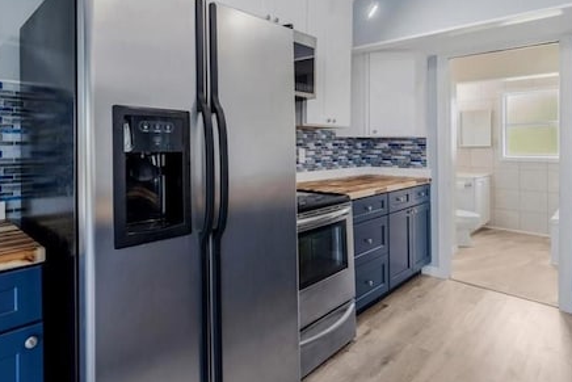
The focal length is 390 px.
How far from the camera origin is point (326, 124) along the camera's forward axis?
3055mm

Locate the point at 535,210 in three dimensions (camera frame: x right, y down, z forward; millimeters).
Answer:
(3234, 229, 5669)

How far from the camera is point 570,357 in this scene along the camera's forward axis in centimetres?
258

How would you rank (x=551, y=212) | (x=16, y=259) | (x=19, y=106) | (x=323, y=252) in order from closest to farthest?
(x=16, y=259) < (x=19, y=106) < (x=323, y=252) < (x=551, y=212)

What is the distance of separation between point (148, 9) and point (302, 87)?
159 centimetres

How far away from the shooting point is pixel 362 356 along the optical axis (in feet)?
8.09

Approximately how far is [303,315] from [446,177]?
2.31 metres

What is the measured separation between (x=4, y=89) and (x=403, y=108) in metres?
3.13

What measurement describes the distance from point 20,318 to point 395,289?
9.78 ft

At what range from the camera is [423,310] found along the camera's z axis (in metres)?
3.15

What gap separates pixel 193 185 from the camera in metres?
1.33

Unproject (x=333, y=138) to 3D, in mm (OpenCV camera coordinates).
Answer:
(427, -501, 3716)

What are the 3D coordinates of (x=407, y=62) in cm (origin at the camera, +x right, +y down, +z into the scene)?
(107, -117, 361)

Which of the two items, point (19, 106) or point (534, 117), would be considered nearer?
point (19, 106)

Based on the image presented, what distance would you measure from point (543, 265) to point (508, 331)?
1.82m

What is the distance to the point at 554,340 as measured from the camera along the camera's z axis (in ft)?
9.17

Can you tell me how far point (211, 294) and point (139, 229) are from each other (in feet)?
1.27

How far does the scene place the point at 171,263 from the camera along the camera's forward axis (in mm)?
1279

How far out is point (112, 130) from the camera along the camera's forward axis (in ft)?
3.53

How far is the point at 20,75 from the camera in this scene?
5.31 feet

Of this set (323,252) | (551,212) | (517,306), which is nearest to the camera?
(323,252)

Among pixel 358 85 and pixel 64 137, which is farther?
pixel 358 85

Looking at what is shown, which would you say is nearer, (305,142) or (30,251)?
(30,251)
